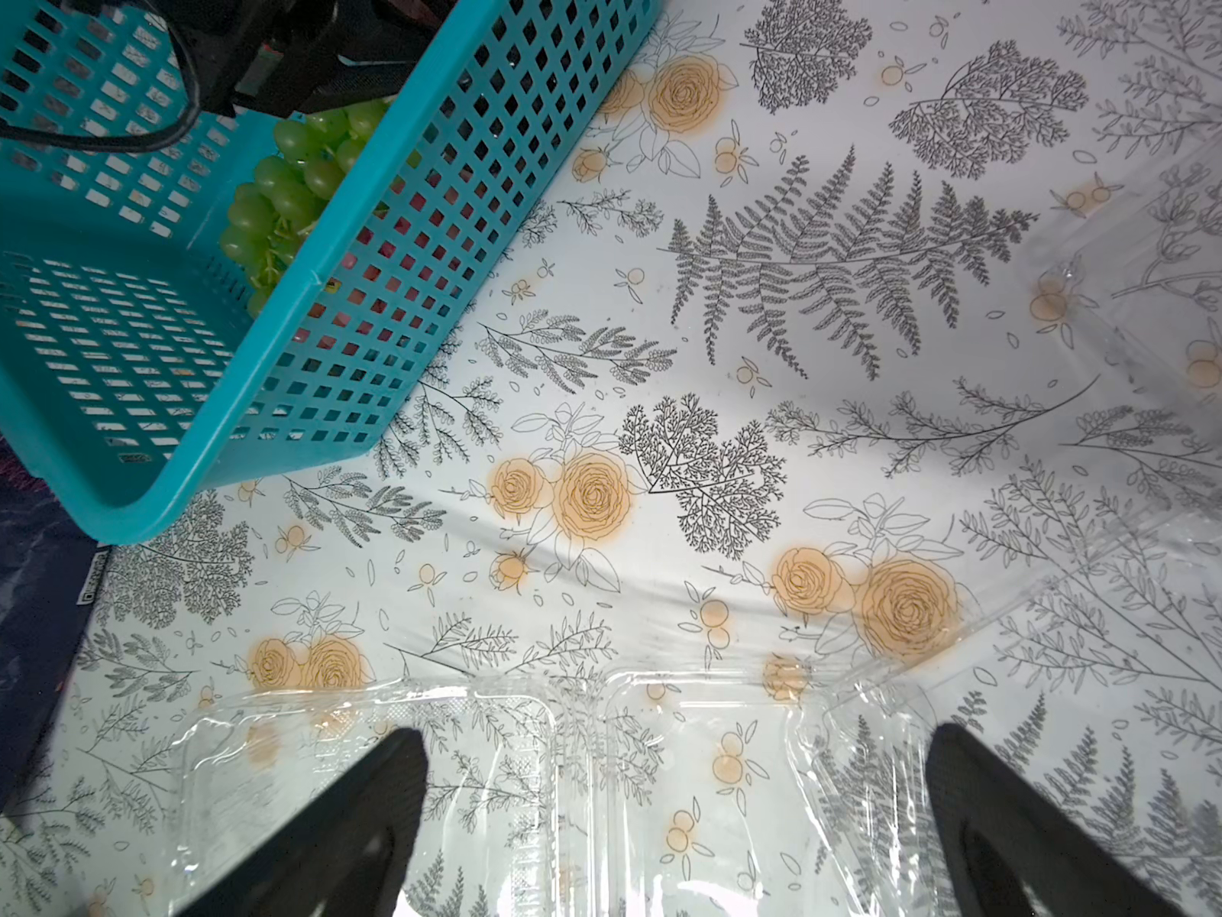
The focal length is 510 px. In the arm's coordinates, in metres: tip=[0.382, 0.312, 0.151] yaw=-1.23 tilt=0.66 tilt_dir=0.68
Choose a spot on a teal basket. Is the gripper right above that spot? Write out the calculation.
Teal basket: at (146, 396)
Where the gripper would land: (748, 635)
Offset right in the image ≈ -0.265 m
Offset up in the image ≈ 0.099 m
Image right, in the arm's axes = (cos(yaw), sin(yaw)) = (cos(-1.23), sin(-1.23)) = (0.334, -0.942)
Image up, in the arm's axes = (-sin(yaw), cos(yaw)) = (0.942, 0.334)
Move = offset right · image right + offset up · image up = -0.265 · (0.334, -0.942) + 0.099 · (0.942, 0.334) = (0.005, 0.283) m
Target = tip + move = (0.382, 0.312) + (0.005, 0.283) = (0.387, 0.595) m
Length of the move = √(0.005² + 0.283²) = 0.283 m
Lined up (within 0.02 m)? 0.283 ≥ 0.02, so no
